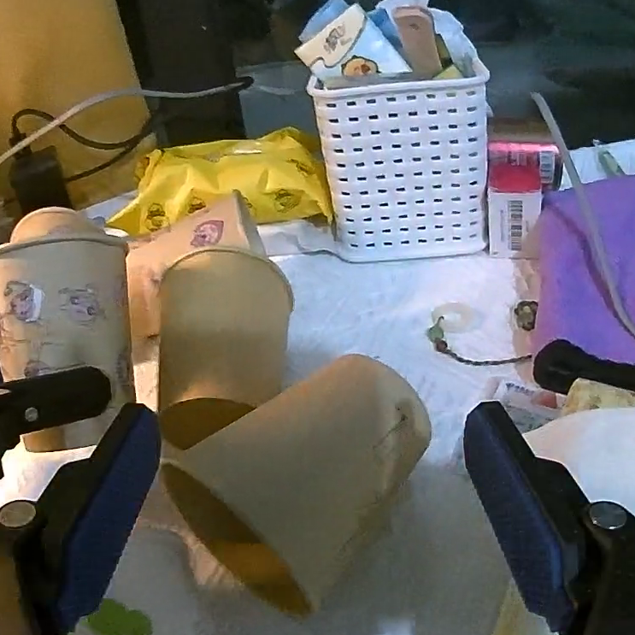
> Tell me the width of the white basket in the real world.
95 millimetres.
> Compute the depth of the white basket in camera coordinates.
289 millimetres.
